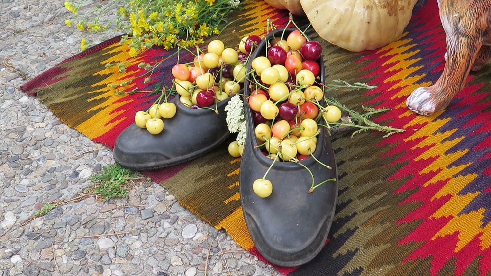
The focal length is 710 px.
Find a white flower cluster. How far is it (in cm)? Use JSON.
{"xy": [236, 118], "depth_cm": 79.4}
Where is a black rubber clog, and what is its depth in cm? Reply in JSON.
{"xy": [290, 197], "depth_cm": 73.0}
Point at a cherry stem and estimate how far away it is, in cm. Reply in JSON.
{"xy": [320, 184], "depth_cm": 74.0}
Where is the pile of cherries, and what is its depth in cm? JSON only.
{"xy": [288, 97], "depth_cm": 77.2}
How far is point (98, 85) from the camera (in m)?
1.02
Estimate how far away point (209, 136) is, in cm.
84.1
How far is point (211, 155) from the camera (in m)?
0.87
